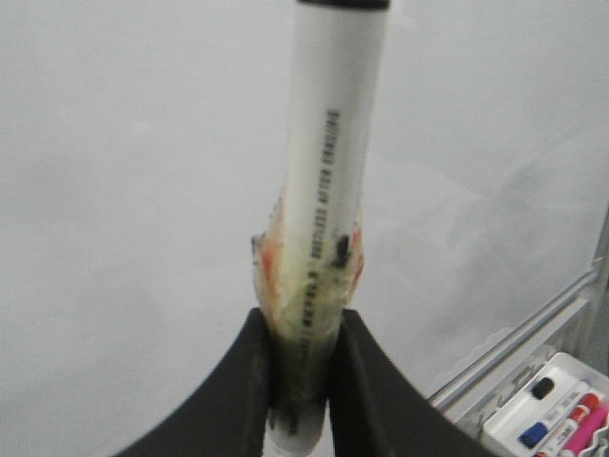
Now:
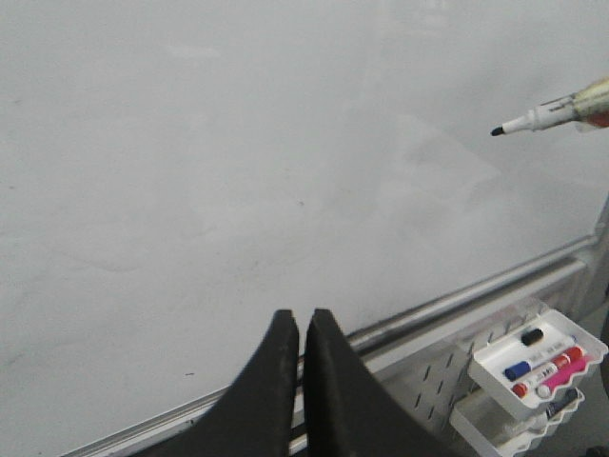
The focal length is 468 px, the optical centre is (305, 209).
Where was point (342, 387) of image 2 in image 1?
on the gripper
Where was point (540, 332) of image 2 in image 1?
[551, 381]
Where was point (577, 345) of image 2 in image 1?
[592, 390]
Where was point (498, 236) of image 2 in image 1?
[498, 299]
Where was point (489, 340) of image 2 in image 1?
[498, 404]
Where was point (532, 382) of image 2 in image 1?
[553, 448]
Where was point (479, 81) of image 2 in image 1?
[459, 141]
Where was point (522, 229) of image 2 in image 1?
[523, 285]
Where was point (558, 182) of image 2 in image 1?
[554, 226]
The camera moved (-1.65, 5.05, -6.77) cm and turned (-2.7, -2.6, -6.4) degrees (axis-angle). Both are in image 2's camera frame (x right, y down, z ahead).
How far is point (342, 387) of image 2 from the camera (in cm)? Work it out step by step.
Match in image 1: it moves with the camera, so can't triangulate
Depth by eye ≈ 7.9 cm
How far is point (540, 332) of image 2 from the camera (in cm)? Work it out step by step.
Match in image 1: (551, 381)
Lens distortion: small
Without the rotation = (551, 381) rotated by (2.7, 2.6, 6.4) degrees = (554, 388)
Parallax in y = 388 - 332 = 56 px
Pixels from centre = 388 - 209 = 179 px
Depth = (focal length * move down - pixels from centre * move ahead) / parallax = (468 * 5.05 - 179 * (-6.77)) / 56 = (2363.4 - (-1211.83)) / 56 = 3575.23 / 56 = 63.8 cm
